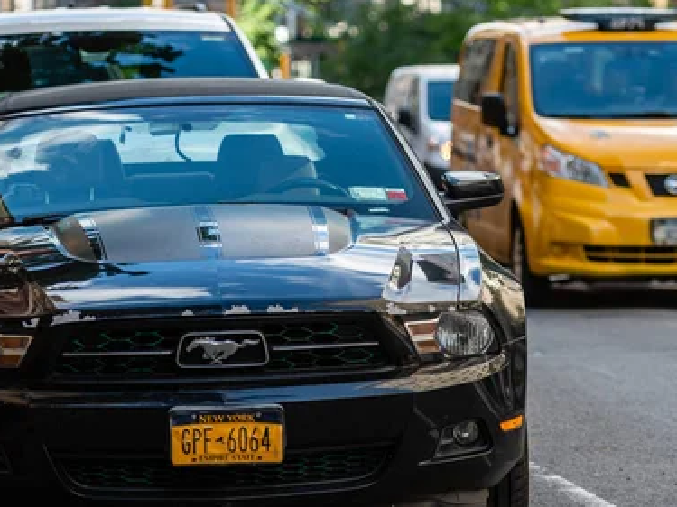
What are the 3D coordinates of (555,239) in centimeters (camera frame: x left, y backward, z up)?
(-146, -1731, 10)

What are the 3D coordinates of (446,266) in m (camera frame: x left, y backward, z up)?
(-0.31, -7.50, -0.04)

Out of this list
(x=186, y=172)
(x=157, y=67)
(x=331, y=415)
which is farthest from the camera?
(x=157, y=67)

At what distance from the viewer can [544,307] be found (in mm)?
17697

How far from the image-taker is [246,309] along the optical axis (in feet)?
23.3

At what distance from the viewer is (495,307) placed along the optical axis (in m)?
7.44

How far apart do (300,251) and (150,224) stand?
0.51 metres

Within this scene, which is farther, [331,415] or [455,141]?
[455,141]

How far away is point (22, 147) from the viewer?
8562mm

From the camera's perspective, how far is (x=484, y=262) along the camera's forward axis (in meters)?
7.76

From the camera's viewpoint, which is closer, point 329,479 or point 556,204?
point 329,479

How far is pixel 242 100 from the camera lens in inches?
344

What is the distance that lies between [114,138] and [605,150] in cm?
922

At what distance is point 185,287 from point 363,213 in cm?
109

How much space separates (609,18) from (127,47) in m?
6.18

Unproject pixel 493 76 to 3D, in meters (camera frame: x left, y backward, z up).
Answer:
(-1.18, -19.59, 1.34)

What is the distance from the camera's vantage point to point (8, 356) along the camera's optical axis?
710 cm

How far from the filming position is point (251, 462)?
7030 millimetres

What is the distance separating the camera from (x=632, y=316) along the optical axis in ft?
55.1

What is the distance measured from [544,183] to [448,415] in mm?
10429

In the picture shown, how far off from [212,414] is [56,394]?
0.43 metres

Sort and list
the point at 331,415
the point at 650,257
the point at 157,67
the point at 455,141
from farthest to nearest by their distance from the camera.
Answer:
1. the point at 455,141
2. the point at 650,257
3. the point at 157,67
4. the point at 331,415

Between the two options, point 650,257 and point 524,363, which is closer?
point 524,363
